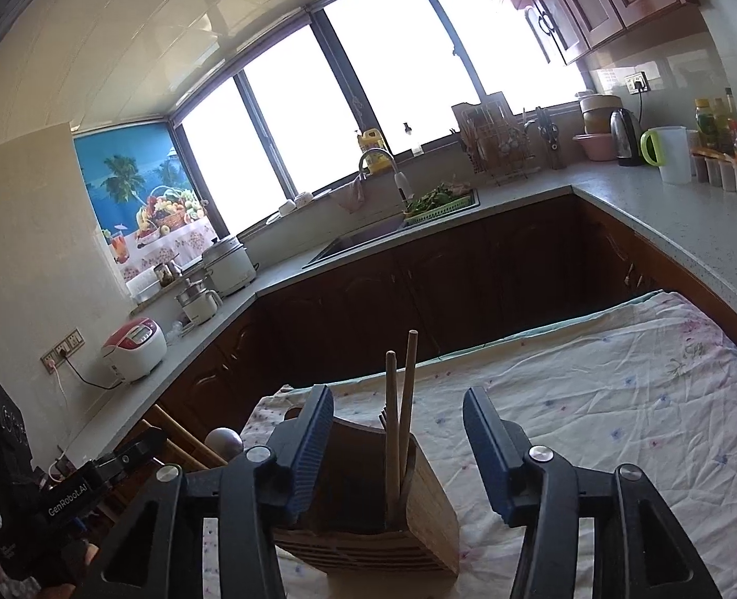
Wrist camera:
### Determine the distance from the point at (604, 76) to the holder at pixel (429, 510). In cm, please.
191.8

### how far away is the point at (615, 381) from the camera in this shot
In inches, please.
11.4

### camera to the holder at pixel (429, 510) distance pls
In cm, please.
18.8

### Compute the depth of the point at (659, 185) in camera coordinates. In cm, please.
57.5

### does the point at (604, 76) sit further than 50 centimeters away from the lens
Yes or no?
yes

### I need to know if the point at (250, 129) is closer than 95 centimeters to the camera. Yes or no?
no

